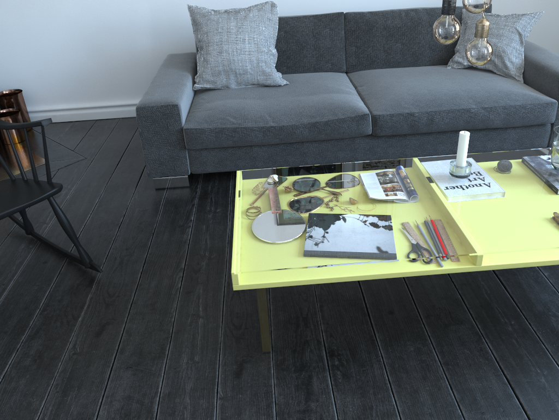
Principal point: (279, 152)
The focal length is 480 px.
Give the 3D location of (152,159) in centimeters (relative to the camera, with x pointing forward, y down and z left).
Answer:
(248, 4, 65)

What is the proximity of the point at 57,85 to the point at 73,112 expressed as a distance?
22cm

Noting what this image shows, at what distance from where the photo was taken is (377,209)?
38.4 feet

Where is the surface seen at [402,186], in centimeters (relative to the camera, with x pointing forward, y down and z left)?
(1189, 83, -303)

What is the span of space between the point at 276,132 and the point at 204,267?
0.78m

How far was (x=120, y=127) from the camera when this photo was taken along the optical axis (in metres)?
3.41

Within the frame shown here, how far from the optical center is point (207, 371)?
152cm

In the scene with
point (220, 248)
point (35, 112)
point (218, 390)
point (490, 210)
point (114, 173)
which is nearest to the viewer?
point (218, 390)

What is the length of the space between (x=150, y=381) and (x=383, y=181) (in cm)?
1099

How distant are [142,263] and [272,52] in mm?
1406

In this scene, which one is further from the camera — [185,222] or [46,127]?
[46,127]

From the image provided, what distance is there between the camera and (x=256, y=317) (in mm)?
1713

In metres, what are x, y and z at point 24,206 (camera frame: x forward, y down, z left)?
(1.74, 0.19, 0.92)

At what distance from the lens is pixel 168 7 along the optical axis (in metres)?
3.27

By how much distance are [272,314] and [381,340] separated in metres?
0.39

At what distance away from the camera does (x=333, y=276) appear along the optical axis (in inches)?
53.5

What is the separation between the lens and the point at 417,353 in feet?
5.04

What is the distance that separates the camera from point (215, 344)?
161cm

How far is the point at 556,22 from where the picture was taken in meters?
3.46

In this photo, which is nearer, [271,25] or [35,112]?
[271,25]

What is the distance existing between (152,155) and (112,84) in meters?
1.26

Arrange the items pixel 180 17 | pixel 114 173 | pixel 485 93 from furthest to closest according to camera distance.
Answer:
1. pixel 180 17
2. pixel 114 173
3. pixel 485 93

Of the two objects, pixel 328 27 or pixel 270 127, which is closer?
pixel 270 127
